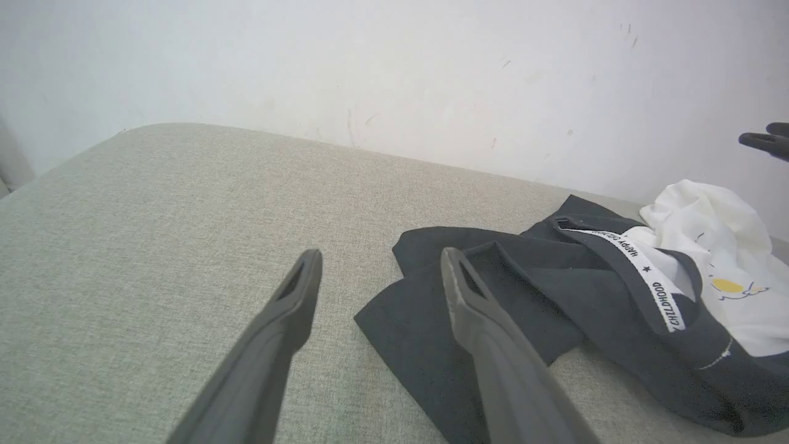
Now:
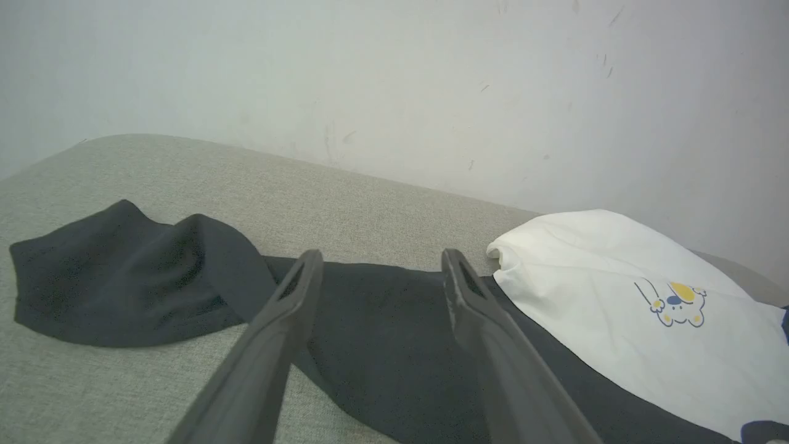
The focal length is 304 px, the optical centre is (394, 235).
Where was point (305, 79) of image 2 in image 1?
[328, 63]
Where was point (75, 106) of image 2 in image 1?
[108, 101]
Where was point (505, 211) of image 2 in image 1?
[531, 185]
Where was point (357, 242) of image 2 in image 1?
[391, 212]
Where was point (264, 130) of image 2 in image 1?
[289, 116]
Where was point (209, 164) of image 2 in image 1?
[244, 147]
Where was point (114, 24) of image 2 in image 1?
[144, 18]
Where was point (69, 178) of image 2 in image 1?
[118, 162]
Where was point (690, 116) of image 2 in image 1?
[717, 85]
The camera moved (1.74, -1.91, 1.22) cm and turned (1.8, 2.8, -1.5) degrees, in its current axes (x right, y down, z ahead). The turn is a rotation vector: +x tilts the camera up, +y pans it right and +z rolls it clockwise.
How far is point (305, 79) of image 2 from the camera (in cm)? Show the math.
Match in image 1: (328, 63)
Lens distortion: small
With the camera's turn undone = (328, 63) rotated by (-1.8, -2.8, 1.5) degrees = (318, 72)
Disparity in x = 318 - 305 = 13 px
Pixels from centre = 318 - 394 = -76 px
Depth = (focal length * move right - pixels from centre * move ahead) / disparity = (304 * 1.74 - (-76) * 1.22) / 13 = (528.96 - (-92.72)) / 13 = 621.68 / 13 = 47.8 cm
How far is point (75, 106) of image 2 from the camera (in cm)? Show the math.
Match in image 1: (108, 101)
Lens distortion: too large to triangulate
Depth ≈ 52.3 cm
